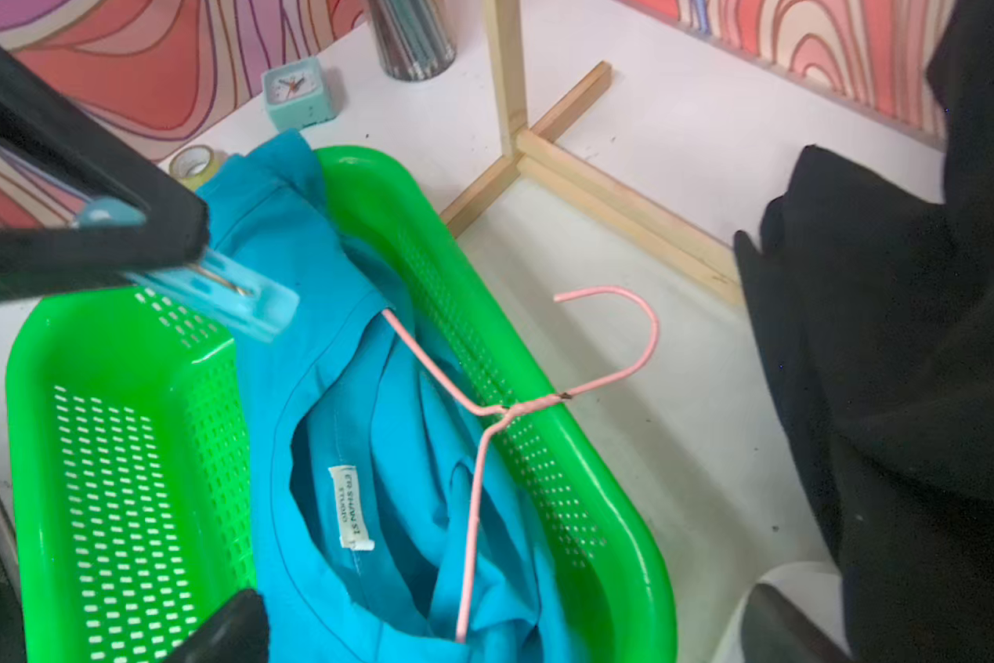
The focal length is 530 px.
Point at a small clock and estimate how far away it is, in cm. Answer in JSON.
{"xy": [295, 95], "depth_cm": 51.9}
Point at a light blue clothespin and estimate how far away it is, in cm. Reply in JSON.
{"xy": [217, 288], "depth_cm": 14.4}
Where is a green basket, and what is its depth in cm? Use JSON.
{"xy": [128, 428], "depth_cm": 35.5}
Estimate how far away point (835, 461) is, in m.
0.250
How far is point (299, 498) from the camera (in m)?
0.260
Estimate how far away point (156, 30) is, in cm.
52.8
